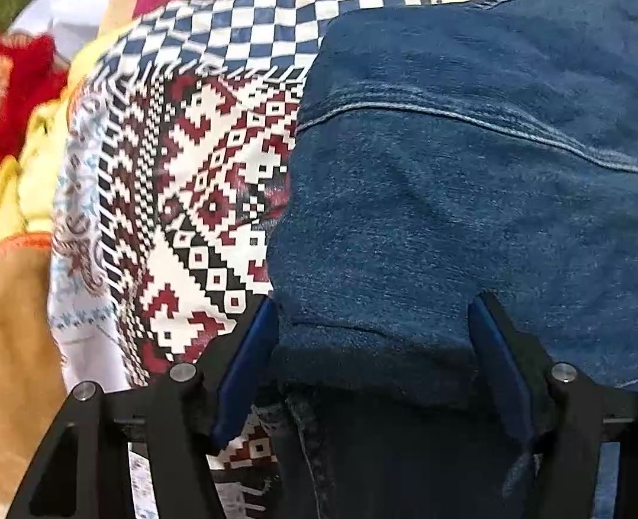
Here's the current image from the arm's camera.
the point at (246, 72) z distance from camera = 19.1cm
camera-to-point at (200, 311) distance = 15.5cm
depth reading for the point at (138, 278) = 17.0cm
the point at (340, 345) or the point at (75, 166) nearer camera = The point at (340, 345)
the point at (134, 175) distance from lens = 17.8cm
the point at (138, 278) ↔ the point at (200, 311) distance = 4.4cm
